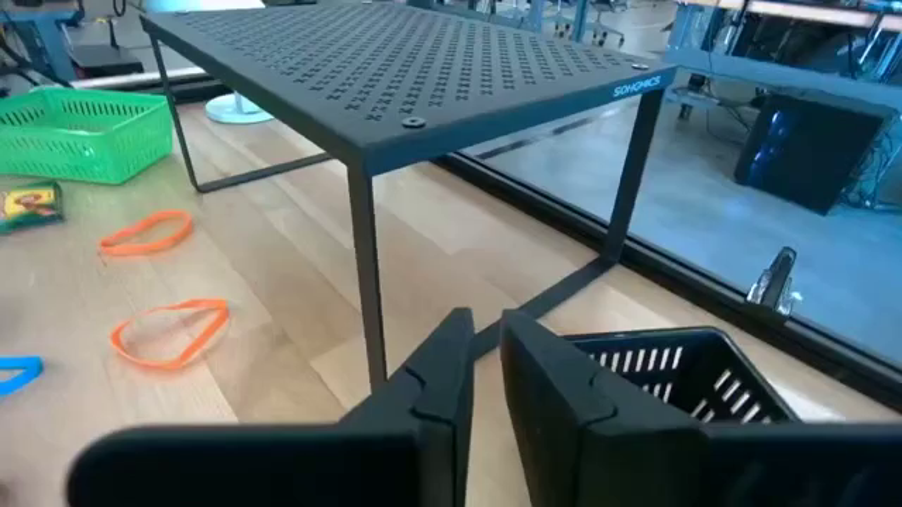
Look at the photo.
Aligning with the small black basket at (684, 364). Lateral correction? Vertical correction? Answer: Right 11.3 centimetres; down 8.5 centimetres
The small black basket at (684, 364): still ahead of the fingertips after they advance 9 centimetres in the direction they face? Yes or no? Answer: Yes
